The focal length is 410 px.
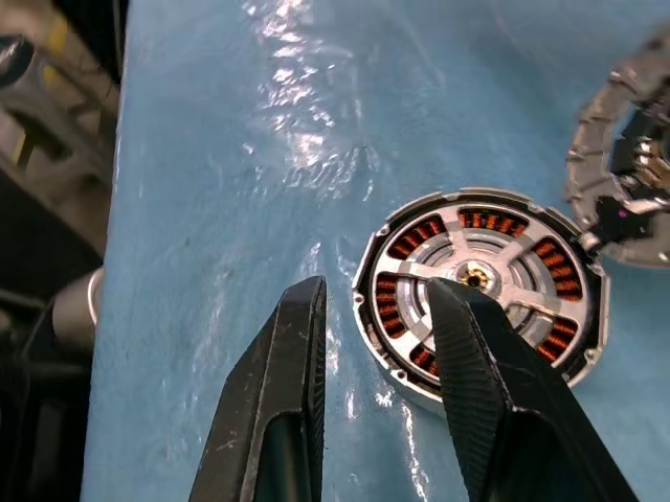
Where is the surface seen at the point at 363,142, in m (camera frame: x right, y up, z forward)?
(0.019, 0.064, 0.242)

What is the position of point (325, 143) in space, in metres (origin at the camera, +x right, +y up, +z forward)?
(-0.003, 0.065, 0.247)

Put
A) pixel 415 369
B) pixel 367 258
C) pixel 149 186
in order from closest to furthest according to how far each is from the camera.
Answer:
1. pixel 415 369
2. pixel 367 258
3. pixel 149 186

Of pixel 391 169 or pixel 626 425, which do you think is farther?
pixel 391 169

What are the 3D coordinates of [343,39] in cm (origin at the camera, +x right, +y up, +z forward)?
(1.0, 15.6, 29.9)

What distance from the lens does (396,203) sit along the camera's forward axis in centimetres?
21.5

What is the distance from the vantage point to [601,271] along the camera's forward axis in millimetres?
143

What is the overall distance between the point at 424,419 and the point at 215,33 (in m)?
0.327

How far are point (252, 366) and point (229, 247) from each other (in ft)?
0.509

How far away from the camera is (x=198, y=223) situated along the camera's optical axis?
230mm

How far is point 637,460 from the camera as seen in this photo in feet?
0.467

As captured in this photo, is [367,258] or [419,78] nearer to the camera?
[367,258]

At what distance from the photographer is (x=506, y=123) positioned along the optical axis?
0.758 ft

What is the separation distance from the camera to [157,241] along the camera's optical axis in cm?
22.8

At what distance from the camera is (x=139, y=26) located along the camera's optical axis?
0.361 metres

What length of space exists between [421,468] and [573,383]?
0.062 meters

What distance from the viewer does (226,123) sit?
10.68 inches

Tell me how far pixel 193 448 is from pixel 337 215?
0.126 metres

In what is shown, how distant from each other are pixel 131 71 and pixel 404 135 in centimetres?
23.4

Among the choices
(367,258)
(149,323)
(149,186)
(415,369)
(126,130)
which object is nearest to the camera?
(415,369)

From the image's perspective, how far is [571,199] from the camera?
0.489 feet

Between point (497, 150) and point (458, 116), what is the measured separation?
34mm

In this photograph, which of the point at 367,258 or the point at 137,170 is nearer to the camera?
the point at 367,258
